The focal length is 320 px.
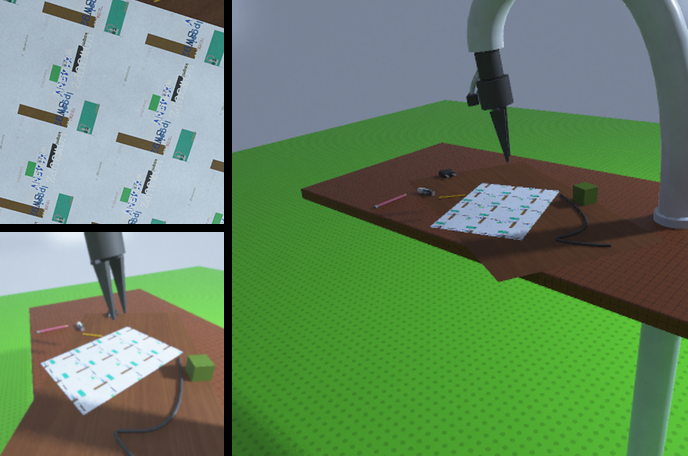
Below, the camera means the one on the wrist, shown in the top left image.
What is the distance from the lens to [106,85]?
9.03 inches

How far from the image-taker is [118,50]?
0.738 feet

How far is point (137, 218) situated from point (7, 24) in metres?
0.169

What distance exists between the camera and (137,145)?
236mm

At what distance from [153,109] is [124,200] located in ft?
0.240

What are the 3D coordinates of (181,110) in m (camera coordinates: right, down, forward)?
(0.050, -0.001, 0.230)

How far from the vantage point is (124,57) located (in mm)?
225

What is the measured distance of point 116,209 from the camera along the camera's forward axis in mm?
245

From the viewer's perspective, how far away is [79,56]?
0.227 metres

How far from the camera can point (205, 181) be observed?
238 millimetres

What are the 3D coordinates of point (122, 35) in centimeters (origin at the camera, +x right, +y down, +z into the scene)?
(0.7, -5.3, 22.3)

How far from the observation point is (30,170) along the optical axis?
24.3 centimetres

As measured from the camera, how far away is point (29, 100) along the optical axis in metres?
0.234

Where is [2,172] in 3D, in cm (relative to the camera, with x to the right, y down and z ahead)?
(-8.1, 4.5, 24.4)

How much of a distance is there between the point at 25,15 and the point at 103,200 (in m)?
0.144
